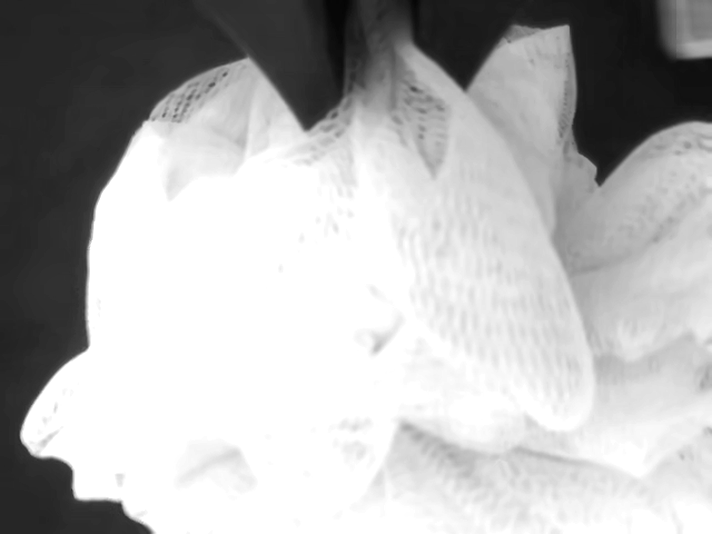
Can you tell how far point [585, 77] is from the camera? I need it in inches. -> around 10 in
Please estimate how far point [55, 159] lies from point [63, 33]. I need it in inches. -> around 2 in
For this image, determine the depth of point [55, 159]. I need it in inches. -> around 10 in
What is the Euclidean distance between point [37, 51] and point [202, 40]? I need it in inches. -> around 2 in
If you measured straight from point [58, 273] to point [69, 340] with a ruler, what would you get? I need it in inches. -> around 1 in
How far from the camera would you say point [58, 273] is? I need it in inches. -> around 10 in
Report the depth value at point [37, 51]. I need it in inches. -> around 10 in
